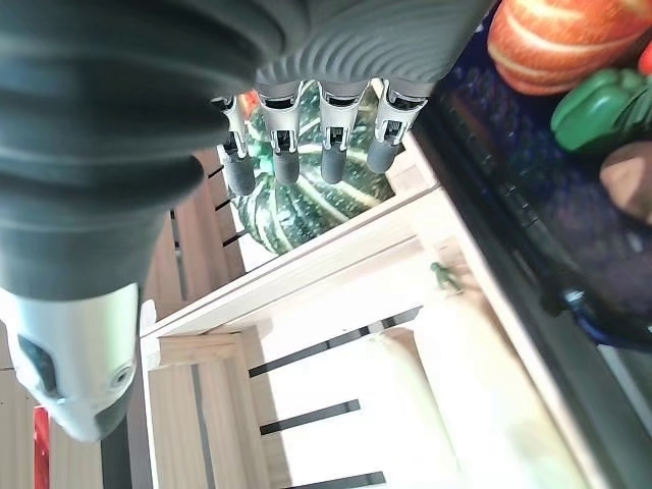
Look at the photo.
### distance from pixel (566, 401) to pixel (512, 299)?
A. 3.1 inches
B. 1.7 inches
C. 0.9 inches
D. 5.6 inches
A

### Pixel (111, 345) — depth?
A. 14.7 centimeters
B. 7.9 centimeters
B

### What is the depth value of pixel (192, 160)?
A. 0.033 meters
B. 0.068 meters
B

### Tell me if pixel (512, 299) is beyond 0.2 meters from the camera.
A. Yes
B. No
A

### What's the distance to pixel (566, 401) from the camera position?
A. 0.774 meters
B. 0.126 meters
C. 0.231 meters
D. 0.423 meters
C

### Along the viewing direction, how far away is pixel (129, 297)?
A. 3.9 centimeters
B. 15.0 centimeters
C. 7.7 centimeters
C

